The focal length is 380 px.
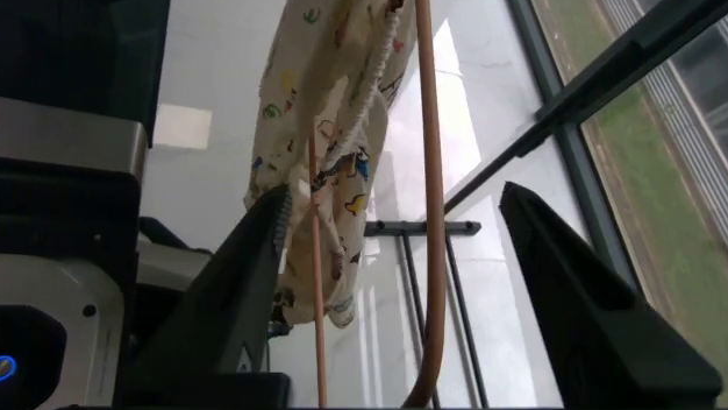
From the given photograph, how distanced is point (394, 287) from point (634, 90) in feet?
3.707

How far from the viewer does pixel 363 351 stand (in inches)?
38.69

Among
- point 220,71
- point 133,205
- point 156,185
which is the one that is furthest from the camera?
point 220,71

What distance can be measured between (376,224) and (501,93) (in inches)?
34.34

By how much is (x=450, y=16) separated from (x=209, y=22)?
1027mm

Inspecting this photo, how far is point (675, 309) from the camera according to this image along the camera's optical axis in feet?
3.835

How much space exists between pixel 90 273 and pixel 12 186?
3.18 inches

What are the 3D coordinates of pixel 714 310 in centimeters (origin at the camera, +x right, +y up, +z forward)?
(102.1, -30.7, 107.8)

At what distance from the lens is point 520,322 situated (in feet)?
3.752

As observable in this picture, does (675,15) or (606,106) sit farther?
(606,106)

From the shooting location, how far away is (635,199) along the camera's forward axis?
1.308 metres

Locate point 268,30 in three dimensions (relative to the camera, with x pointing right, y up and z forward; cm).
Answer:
(-34.5, 62.6, 134.0)

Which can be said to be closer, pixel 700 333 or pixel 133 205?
pixel 133 205

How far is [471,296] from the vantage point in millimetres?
1136

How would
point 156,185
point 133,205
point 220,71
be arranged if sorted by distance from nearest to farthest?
1. point 133,205
2. point 156,185
3. point 220,71

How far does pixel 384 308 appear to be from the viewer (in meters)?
1.045

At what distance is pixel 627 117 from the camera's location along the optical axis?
1356mm

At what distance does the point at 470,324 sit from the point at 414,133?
662 millimetres

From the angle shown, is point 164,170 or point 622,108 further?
point 622,108

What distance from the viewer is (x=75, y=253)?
279mm

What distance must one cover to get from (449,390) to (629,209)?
0.922 meters

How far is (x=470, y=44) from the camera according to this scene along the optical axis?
1626 mm

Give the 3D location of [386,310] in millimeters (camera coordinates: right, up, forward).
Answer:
(63, -291, 1044)
